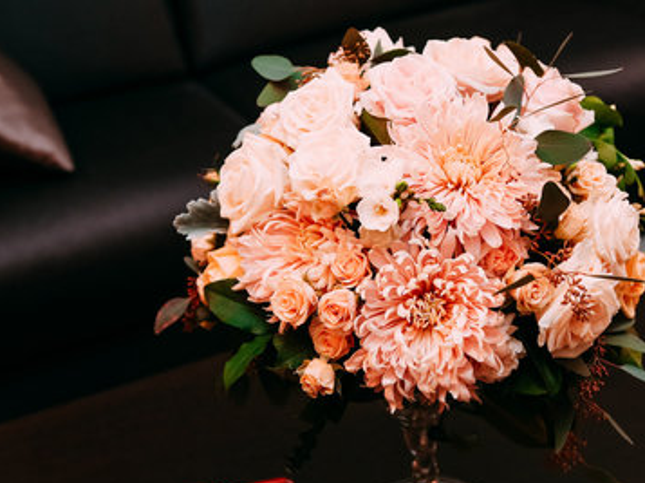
1. how long is the peach rose @ (577, 306)
7.7 centimetres.
2. Guess how far the peach rose @ (577, 306) is from the lens.
97.2 centimetres.
3. For this image, determine the depth of the vase stem @ (421, 464).
121.8 centimetres.
4. 70 centimetres wide hole, the flower bouquet @ (427, 252) pass or not
Yes.
5. Can I get the width of the pink dahlia flower @ (430, 328)?
12.0 centimetres.
